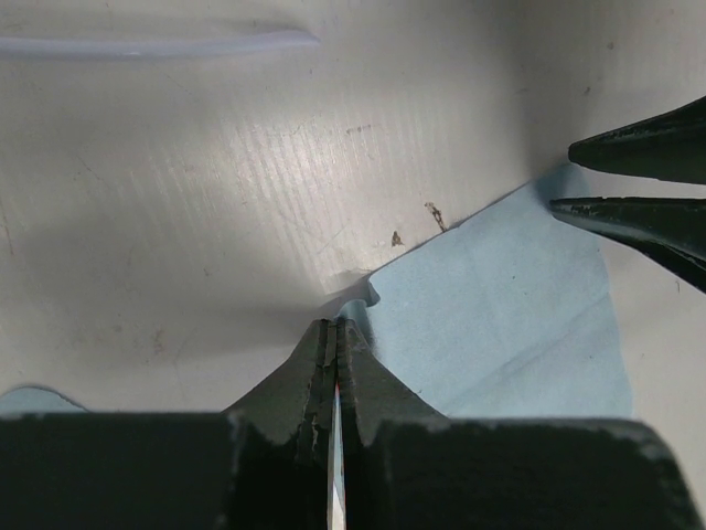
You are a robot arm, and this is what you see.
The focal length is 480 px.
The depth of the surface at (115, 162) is 120 mm.
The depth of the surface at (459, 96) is 150 mm.
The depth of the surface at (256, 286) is 142 mm.
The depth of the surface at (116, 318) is 130 mm.
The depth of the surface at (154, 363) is 137 mm.
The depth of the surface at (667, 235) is 122 mm.
